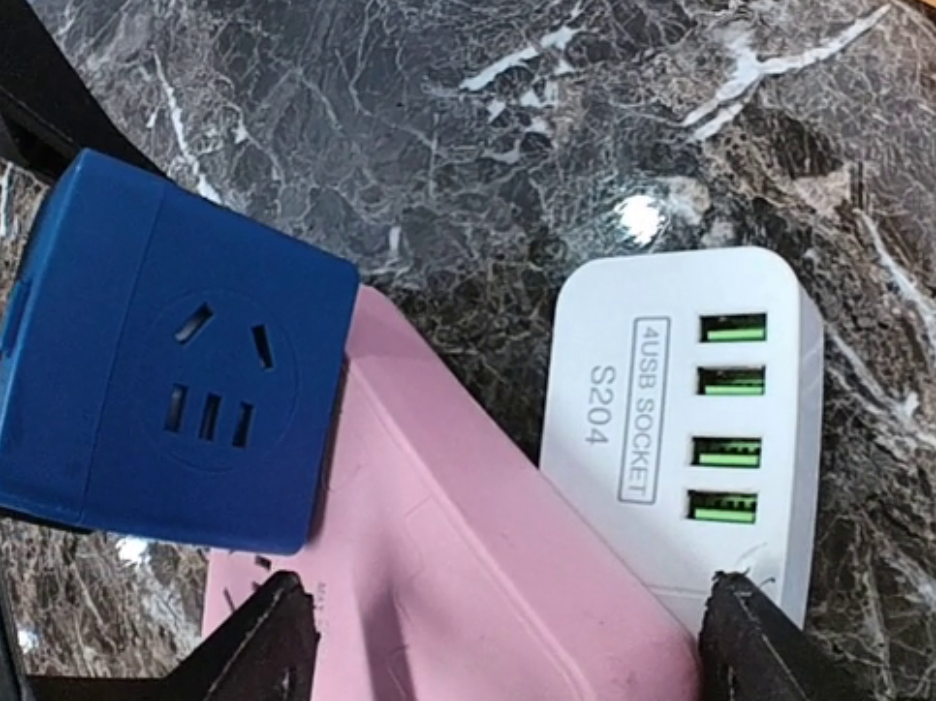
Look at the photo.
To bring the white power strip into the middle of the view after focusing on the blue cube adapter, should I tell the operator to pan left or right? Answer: Right
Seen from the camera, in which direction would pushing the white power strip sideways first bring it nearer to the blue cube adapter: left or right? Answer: Left
